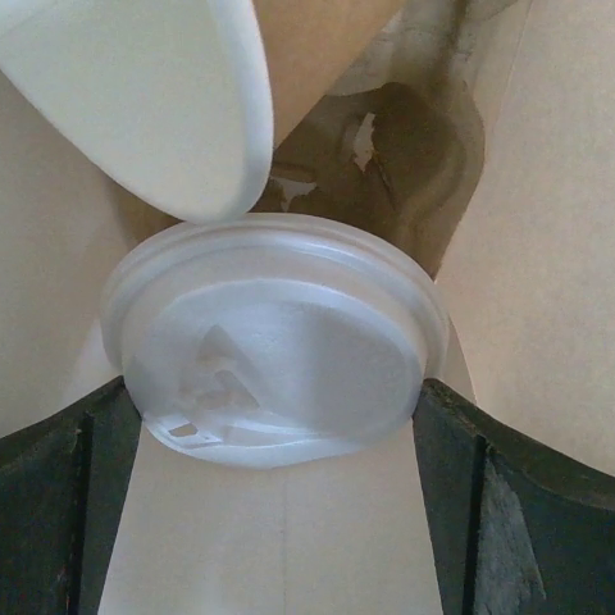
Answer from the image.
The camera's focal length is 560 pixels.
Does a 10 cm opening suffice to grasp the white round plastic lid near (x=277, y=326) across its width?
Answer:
yes
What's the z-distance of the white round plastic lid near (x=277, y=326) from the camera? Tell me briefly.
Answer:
12.2 cm from the camera.
